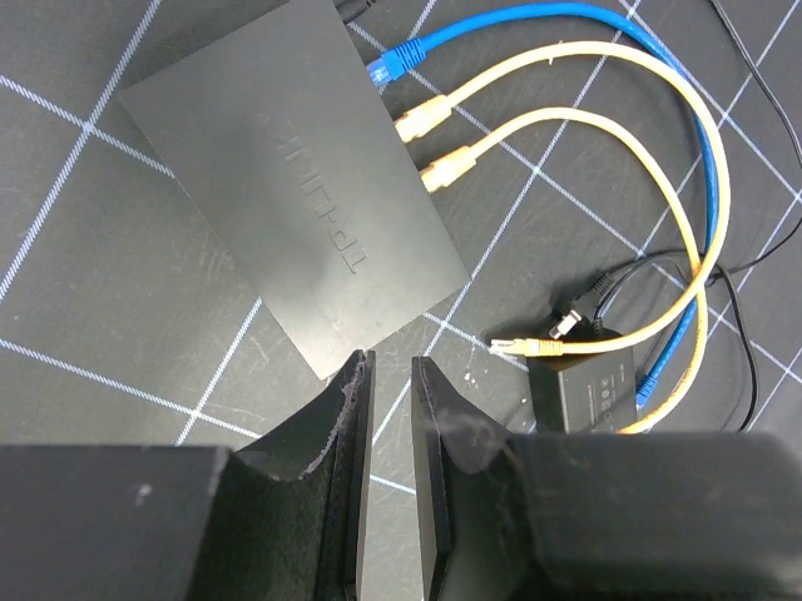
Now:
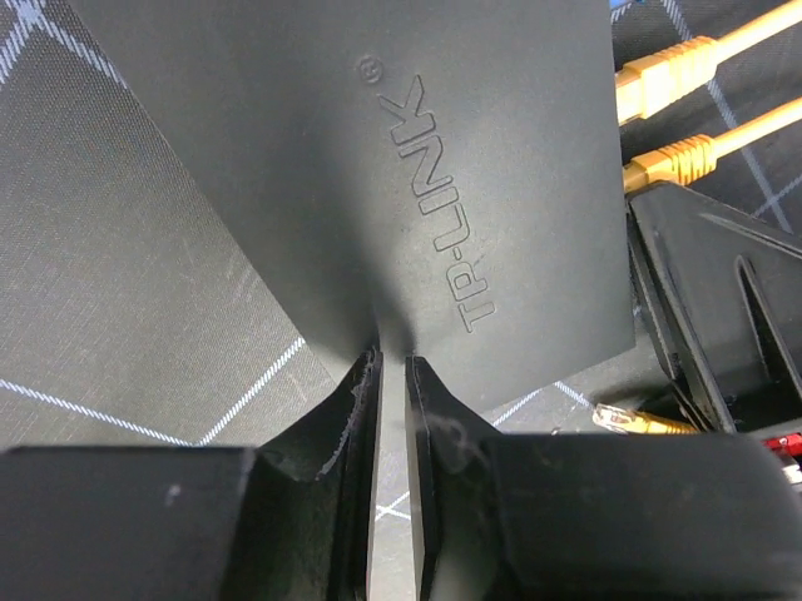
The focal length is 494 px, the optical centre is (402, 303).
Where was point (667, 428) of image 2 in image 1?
[539, 346]
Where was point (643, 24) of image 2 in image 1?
[402, 84]
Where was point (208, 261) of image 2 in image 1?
[188, 254]
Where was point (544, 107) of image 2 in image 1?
[346, 119]
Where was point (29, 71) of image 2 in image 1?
[88, 155]
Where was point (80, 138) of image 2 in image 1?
[112, 187]
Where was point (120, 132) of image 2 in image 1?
[133, 180]
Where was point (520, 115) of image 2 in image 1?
[335, 125]
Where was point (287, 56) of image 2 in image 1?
[212, 114]
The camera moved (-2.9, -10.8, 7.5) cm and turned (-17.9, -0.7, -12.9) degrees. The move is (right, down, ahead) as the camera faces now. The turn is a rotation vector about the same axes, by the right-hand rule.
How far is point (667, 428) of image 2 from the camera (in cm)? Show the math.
In image 1: (539, 346)
Lens distortion: small
With the camera's turn undone = (539, 346) rotated by (17.9, 0.7, 12.9) degrees = (552, 222)
Shift in y = 222 - 428 = -206 px
Pixels from centre = 222 - 303 = -81 px
Depth = (focal length · move down - pixels from centre · move ahead) / shift = (494 · (-10.8) - (-81) · 7.5) / (-206) = (-5335.2 - (-607.5)) / (-206) = -4727.7 / (-206) = 22.9 cm
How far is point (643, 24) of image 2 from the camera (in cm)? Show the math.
In image 1: (402, 84)
Lens distortion: small
With the camera's turn undone = (402, 84) rotated by (17.9, 0.7, 12.9) degrees = (489, -129)
Shift in x = 489 - 643 = -154 px
Pixels from centre = 489 - 402 = 87 px
Depth = (focal length · move right - pixels from centre · move ahead) / shift = (494 · (-2.9) - 87 · 7.5) / (-154) = (-1432.6 - 652.5) / (-154) = -2085.1 / (-154) = 13.5 cm
